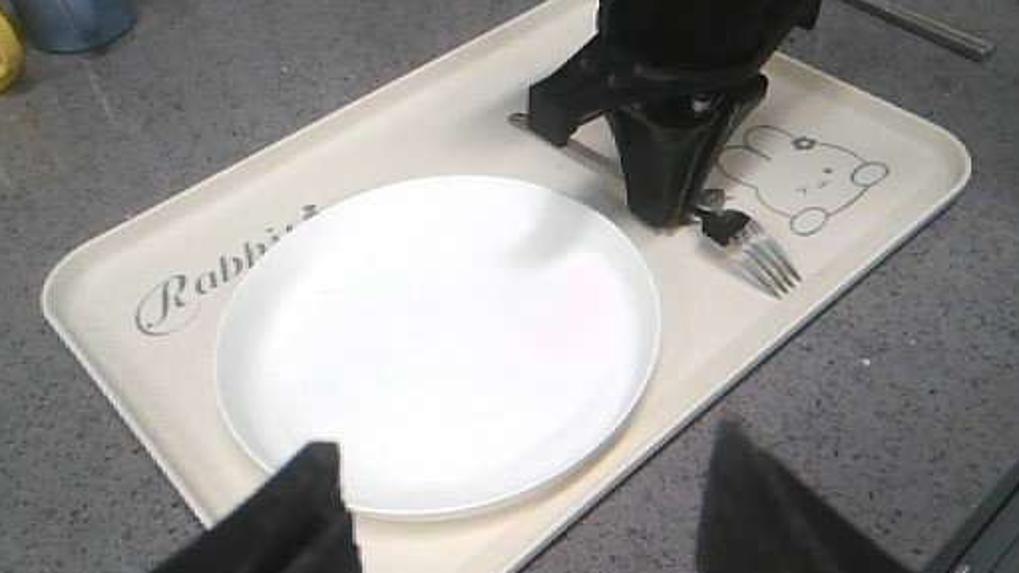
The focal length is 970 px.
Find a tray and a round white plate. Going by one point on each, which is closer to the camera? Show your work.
Tray: pixel (842, 174), depth ≈ 47.6 cm
Round white plate: pixel (448, 327), depth ≈ 41.9 cm
Compare the depths: 41.9 < 47.6
Answer: round white plate
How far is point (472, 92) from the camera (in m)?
0.545
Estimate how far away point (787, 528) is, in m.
0.095
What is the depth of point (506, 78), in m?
0.552
